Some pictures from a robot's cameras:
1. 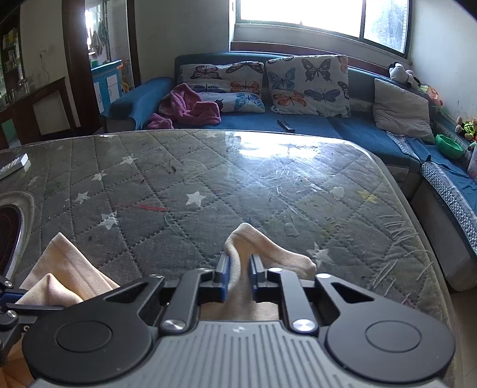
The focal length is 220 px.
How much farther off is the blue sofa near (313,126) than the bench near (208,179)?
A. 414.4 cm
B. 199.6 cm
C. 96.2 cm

C.

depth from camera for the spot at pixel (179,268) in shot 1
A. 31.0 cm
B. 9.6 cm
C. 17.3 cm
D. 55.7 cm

C.

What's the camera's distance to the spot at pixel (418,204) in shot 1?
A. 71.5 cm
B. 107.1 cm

B.

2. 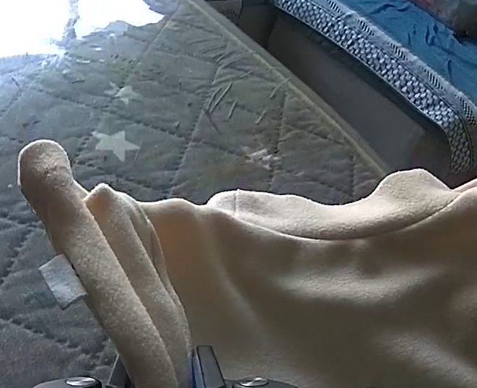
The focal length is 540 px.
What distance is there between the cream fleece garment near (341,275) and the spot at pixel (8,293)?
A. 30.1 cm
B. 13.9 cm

B.

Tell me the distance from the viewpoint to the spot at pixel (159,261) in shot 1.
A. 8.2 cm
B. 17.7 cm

B.

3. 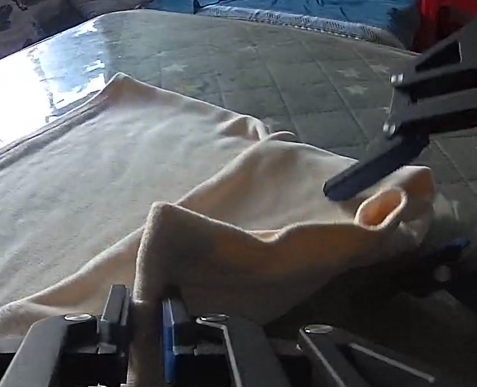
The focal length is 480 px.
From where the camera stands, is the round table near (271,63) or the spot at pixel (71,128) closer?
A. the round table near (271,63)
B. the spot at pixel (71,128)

B.

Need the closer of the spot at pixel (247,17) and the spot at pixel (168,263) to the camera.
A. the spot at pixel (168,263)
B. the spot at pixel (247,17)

A.

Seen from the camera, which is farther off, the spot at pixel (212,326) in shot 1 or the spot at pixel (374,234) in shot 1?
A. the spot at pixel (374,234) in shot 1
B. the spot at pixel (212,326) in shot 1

A.

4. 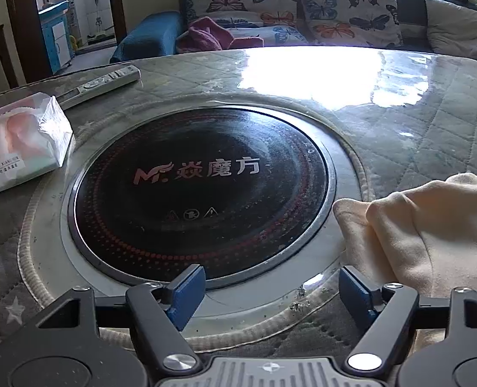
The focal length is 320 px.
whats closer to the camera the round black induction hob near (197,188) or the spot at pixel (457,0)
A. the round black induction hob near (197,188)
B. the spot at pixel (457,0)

A.

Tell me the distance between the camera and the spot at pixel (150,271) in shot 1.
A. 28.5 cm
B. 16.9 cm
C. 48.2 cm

B.

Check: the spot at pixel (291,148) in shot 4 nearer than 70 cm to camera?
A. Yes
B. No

A.

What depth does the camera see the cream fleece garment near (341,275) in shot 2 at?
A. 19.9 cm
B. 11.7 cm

A.

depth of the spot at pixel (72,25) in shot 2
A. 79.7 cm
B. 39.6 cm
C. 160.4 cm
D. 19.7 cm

B.

